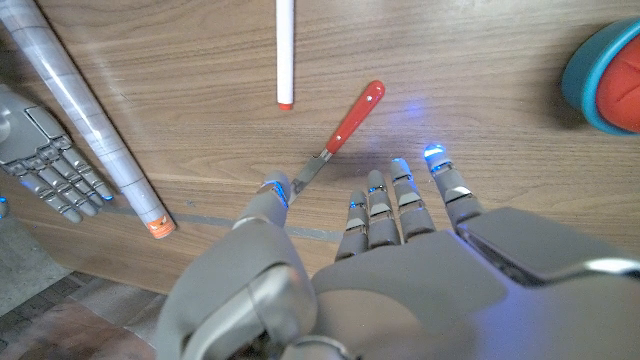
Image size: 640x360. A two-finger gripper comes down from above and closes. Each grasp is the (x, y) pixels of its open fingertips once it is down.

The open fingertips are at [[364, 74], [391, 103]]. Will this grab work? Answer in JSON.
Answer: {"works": false, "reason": "off_balance"}

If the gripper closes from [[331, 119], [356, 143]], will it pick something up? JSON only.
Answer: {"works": true}

